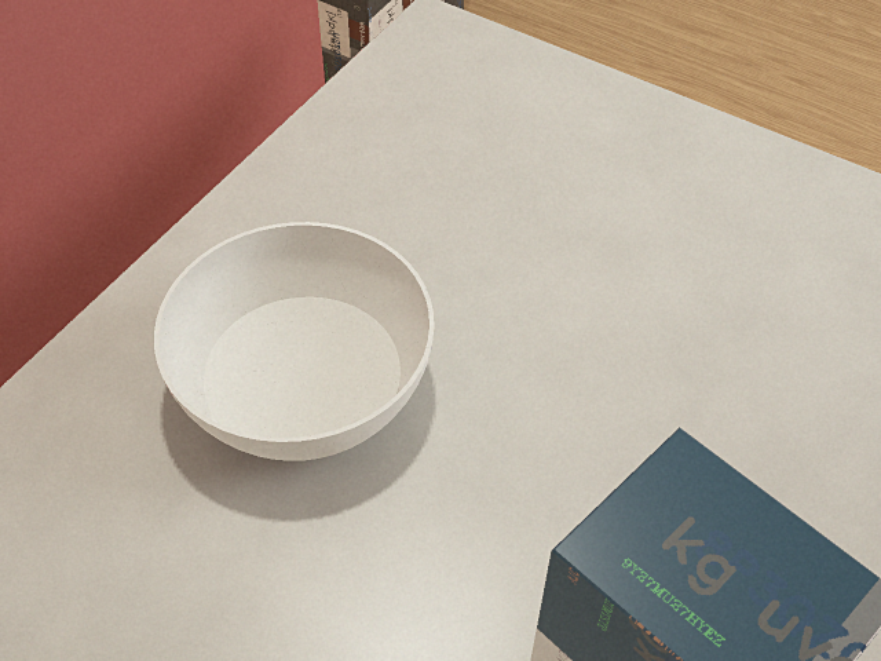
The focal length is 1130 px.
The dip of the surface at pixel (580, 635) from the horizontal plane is 90 deg.
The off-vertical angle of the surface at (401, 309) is 24 deg.
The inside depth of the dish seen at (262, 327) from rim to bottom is 4.5 cm.
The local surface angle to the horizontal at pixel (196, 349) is 61 deg.
